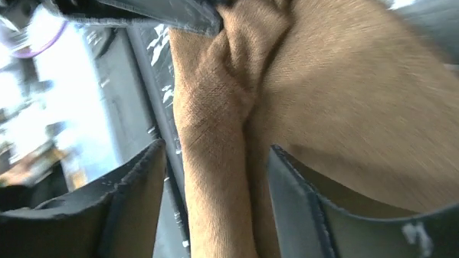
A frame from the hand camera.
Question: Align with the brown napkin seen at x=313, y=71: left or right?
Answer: Right.

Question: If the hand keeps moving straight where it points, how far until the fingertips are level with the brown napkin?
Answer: Approximately 0.019 meters.

